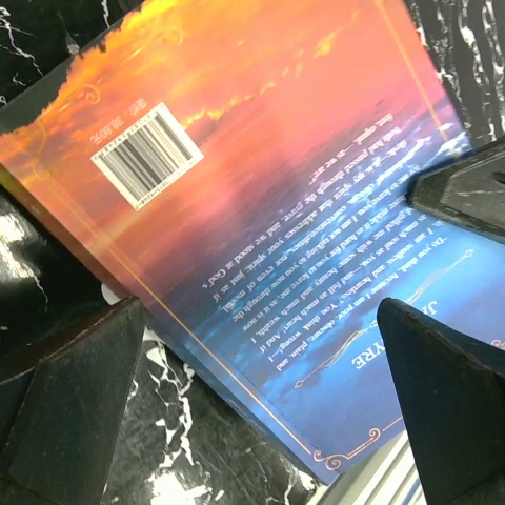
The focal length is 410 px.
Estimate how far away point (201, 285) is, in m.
0.162
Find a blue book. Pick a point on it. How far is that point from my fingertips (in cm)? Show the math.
Where the fingertips would meet: pixel (264, 309), depth ≈ 14.9 cm
Blue book: pixel (222, 155), depth ≈ 15.2 cm
Forward = object depth - fingertip depth = 15.2 - 14.9 = 0.3 cm
Right of the fingertips ≈ -1.6 cm
Down from the fingertips ≈ -5.7 cm
Straight-line distance = sqrt(forward^2 + right^2 + down^2) = sqrt(0.3^2 + (-1.6)^2 + (-5.7)^2) = 5.9 cm
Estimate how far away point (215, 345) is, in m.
0.170
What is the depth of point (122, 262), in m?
0.153
